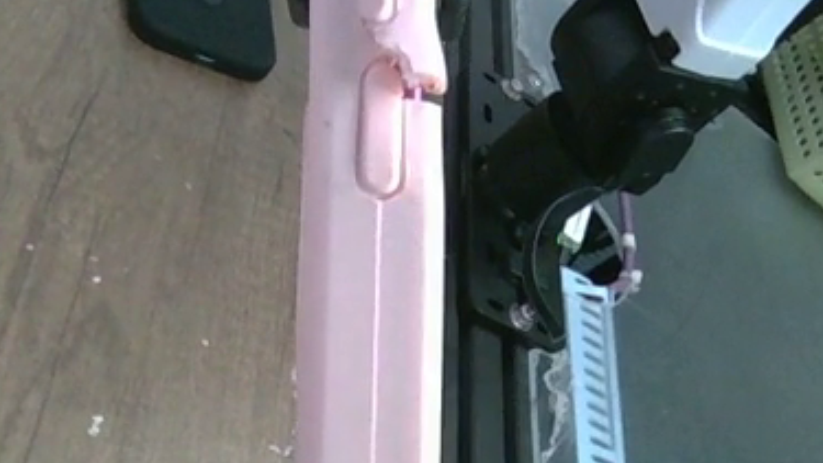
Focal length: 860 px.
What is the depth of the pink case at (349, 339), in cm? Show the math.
Actual span ~ 1.3 cm
Edges: (296, 338), (441, 342)
Span in pixels = sqrt((441 - 296)**2 + (342 - 338)**2) = 145 px
Depth = focal length * actual span / span in pixels = 860 * 1.3 / 145 = 7.7 cm
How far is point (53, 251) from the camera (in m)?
0.33
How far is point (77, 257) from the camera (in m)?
0.34
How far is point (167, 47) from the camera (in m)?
0.41
